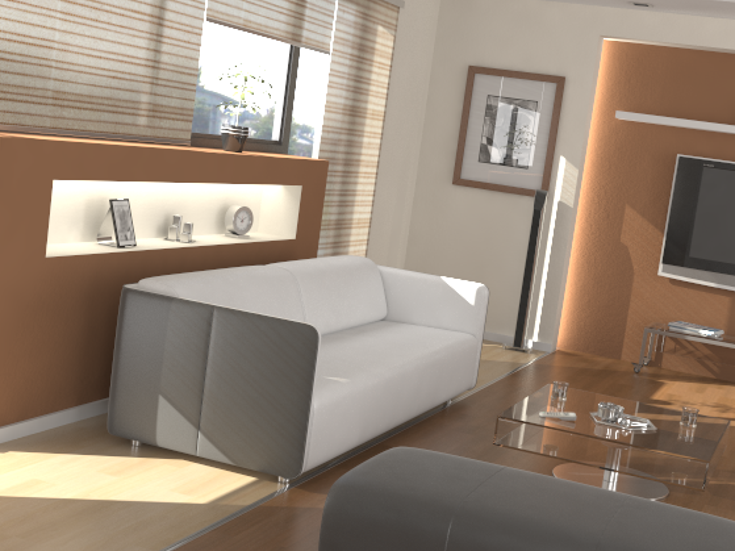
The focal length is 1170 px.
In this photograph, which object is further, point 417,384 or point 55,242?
point 417,384

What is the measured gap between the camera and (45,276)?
482 cm

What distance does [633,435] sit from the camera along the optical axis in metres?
4.86

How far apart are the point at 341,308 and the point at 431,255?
111 inches

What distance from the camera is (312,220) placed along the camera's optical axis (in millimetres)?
7032

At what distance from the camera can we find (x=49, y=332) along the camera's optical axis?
4.91 m

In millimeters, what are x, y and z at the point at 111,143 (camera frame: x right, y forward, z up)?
(-1113, 5187, 573)

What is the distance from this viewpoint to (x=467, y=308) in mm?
6489

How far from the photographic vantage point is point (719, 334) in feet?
26.4

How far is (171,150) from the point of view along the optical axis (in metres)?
5.51

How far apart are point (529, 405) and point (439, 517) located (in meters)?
1.78

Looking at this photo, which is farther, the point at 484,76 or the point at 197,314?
the point at 484,76

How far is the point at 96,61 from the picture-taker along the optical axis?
16.5ft

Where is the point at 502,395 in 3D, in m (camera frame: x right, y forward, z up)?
(0.79, 6.78, -0.70)

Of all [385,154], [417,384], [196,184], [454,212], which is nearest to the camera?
[417,384]

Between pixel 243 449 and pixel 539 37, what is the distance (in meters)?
4.80

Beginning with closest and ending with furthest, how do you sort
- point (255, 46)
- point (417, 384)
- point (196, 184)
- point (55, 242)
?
1. point (55, 242)
2. point (417, 384)
3. point (196, 184)
4. point (255, 46)

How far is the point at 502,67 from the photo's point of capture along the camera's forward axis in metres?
8.50

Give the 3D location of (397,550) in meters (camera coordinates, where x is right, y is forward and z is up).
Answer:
(0.09, 3.53, -0.83)

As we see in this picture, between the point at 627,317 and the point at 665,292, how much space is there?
34 cm

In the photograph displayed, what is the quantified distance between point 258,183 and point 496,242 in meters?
2.75

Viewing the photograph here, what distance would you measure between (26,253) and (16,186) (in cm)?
28
